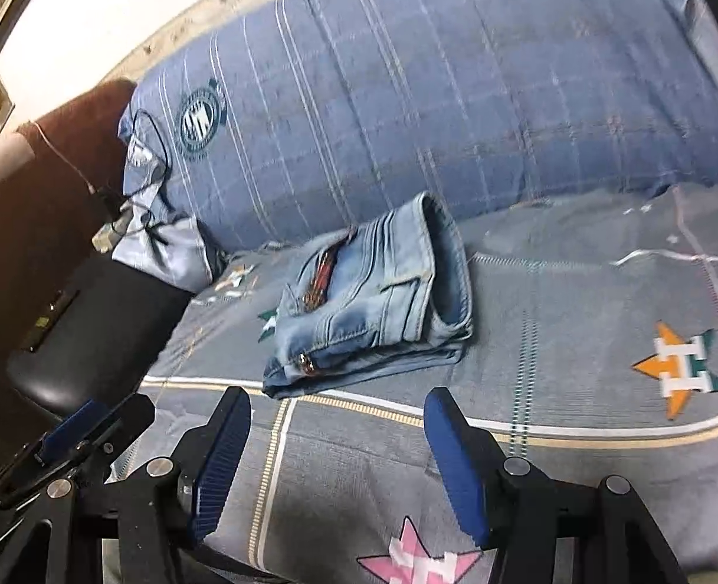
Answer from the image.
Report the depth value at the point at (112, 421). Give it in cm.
The estimated depth of the point at (112, 421) from the camera is 13.5 cm.
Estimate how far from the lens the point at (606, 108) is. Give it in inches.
The z-distance from the camera to the point at (606, 108) is 15.8 in.
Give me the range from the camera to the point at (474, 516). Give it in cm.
The camera is separated from the point at (474, 516) by 7.0 cm.
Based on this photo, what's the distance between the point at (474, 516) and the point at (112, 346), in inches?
As the crow flies, the point at (474, 516) to the point at (112, 346) is 24.2 in.
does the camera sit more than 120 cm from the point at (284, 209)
No.
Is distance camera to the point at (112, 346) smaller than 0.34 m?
No.
